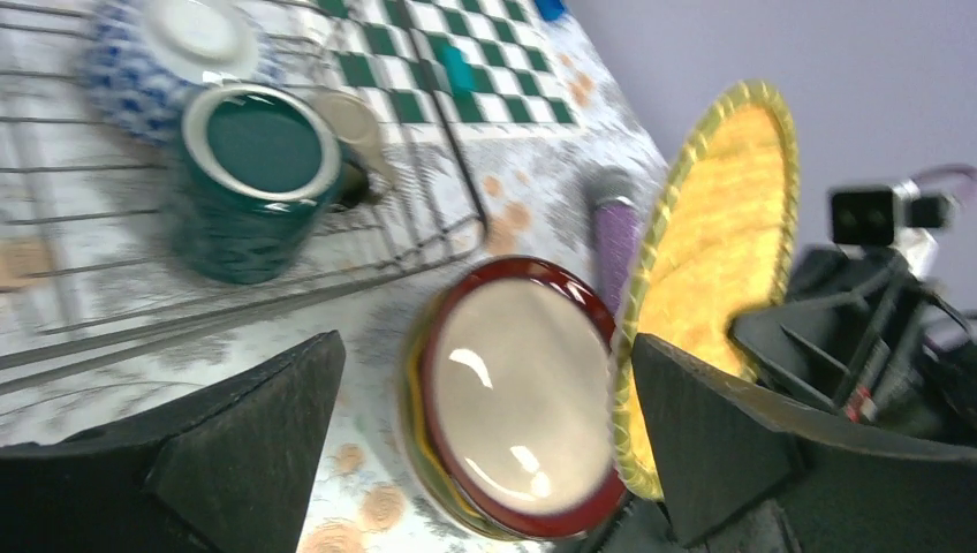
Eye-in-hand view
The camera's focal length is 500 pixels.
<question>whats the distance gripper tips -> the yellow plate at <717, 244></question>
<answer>My estimate: 5.2 inches.</answer>
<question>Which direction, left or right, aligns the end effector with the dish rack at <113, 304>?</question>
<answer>left</answer>
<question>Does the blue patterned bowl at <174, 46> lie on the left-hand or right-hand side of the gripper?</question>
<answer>The blue patterned bowl at <174, 46>? left.</answer>
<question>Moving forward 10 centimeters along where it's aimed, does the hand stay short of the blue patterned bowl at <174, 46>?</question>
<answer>yep</answer>
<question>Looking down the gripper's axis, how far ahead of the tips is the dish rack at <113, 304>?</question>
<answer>3.5 inches forward.</answer>
